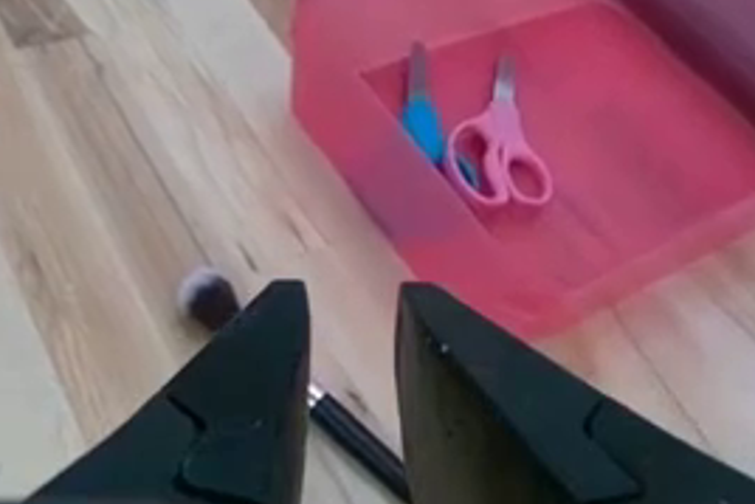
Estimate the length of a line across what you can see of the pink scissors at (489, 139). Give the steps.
Actual size ~ 4.1 cm
Edge pixels: (448, 153), (523, 129)
Apparent size = sqrt((523 - 448)**2 + (153 - 129)**2) = 79 px
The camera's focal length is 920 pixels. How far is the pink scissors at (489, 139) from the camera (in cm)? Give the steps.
Distance = focal length * actual size / apparent size = 920 * 4.1 / 79 = 47.7 cm
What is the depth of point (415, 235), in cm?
39.5
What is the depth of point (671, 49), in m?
0.540
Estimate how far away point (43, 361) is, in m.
0.355
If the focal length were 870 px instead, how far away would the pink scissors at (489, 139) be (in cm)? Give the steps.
Distance = focal length * actual size / apparent size = 870 * 4.1 / 79 = 45.2 cm
